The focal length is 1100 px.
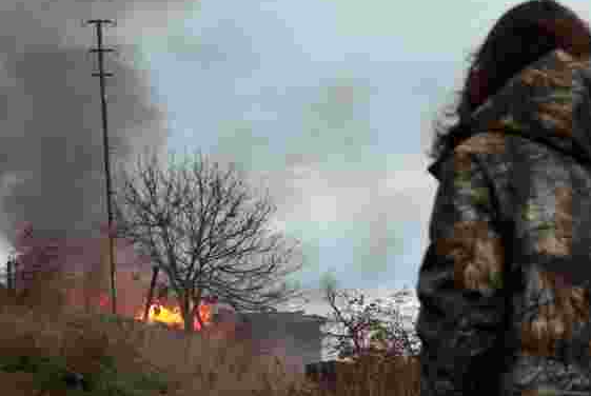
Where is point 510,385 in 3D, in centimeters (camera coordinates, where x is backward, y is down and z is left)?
(-345, 59, -67)

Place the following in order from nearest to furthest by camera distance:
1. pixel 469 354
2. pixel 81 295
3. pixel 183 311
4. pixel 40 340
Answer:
1. pixel 469 354
2. pixel 40 340
3. pixel 81 295
4. pixel 183 311

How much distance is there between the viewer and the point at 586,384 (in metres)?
3.41

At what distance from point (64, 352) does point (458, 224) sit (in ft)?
30.6

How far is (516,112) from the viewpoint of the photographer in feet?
11.9

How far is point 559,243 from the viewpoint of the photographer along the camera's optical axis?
348 cm

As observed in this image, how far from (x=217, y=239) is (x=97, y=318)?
1398 centimetres

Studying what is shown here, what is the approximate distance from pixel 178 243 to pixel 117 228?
1934 millimetres

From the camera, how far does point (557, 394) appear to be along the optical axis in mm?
3405

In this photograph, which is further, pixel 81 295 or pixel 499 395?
pixel 81 295

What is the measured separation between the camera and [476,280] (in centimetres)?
345

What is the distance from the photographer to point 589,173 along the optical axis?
3621mm

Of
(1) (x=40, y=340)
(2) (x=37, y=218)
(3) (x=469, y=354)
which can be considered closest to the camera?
(3) (x=469, y=354)

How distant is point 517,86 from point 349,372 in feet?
25.1

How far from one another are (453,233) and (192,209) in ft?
83.5

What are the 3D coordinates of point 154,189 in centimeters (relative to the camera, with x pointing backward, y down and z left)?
(-2937, -24, 376)

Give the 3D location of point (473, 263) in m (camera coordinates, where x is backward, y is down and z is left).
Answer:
(-3.46, 0.21, -0.56)

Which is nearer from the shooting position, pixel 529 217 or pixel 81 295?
pixel 529 217

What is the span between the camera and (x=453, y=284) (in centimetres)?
347

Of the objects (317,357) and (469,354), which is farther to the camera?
(317,357)

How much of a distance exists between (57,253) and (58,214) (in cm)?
727

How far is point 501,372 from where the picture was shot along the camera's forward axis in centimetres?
350

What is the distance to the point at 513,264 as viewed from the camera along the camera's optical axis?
138 inches
